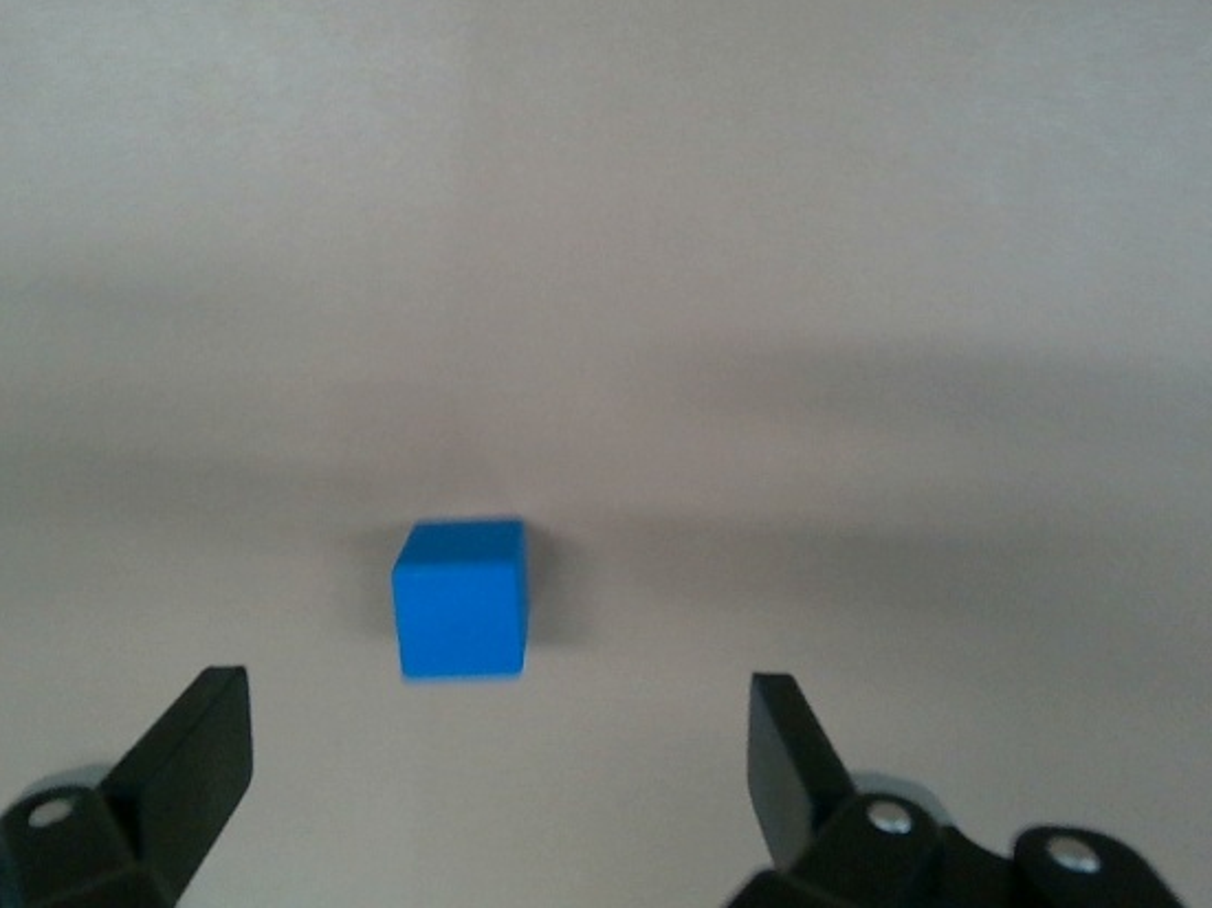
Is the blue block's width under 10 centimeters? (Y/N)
Y
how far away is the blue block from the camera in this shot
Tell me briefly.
32.3 centimeters from the camera.
